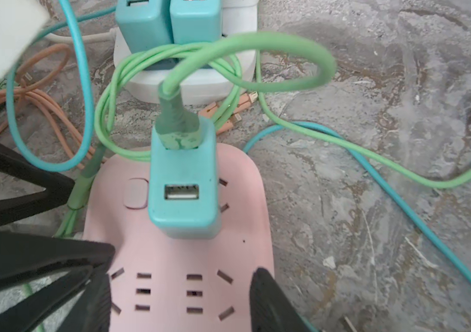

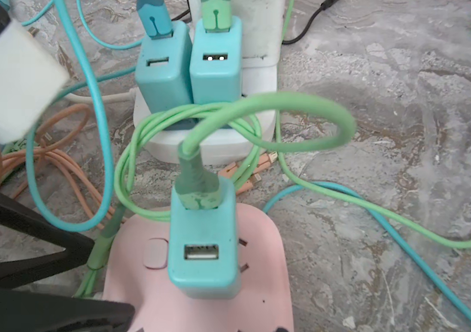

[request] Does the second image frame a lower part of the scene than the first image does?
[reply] No.
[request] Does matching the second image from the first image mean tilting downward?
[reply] No.
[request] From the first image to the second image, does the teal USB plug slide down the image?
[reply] Yes.
